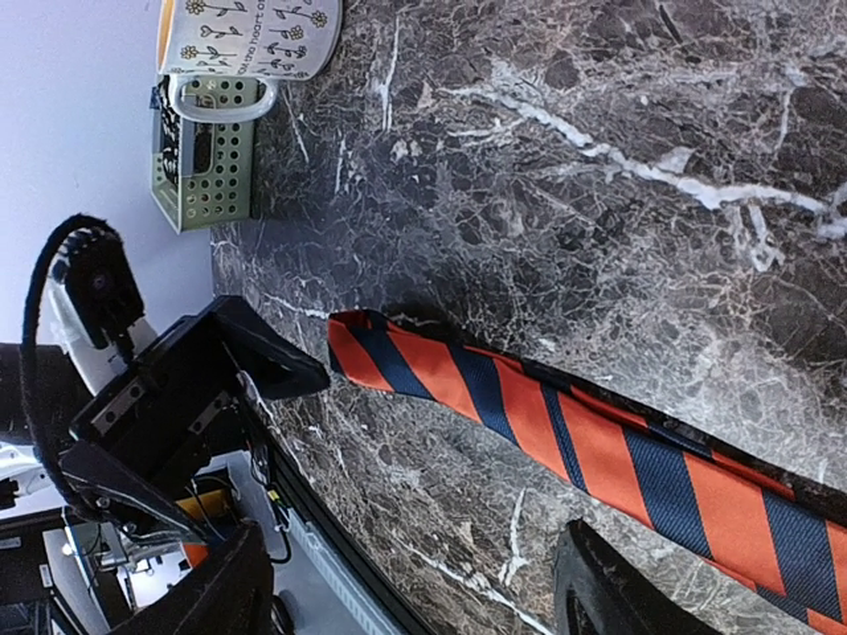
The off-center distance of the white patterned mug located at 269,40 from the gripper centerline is 9.4 cm left.
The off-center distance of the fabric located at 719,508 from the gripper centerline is 10.2 cm right.
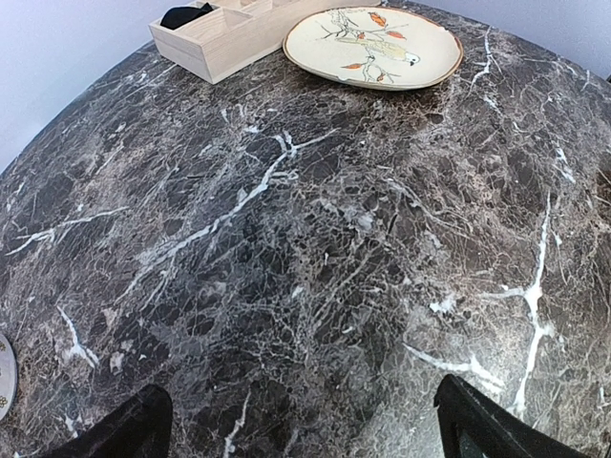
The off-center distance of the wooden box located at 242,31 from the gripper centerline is 6.4 cm left.
